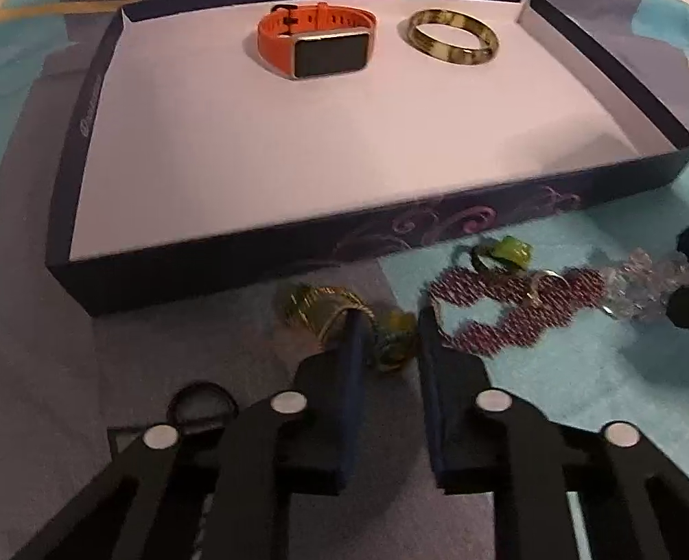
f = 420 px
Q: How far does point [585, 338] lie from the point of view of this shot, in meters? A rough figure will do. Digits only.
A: 0.14
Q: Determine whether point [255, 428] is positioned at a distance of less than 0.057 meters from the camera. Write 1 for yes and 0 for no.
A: 0
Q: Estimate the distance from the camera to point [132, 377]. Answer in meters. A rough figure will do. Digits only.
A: 0.12
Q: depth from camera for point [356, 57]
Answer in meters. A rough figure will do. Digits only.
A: 0.20
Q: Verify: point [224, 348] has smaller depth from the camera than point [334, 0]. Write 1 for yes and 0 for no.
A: 1
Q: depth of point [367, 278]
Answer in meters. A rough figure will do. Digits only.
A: 0.15
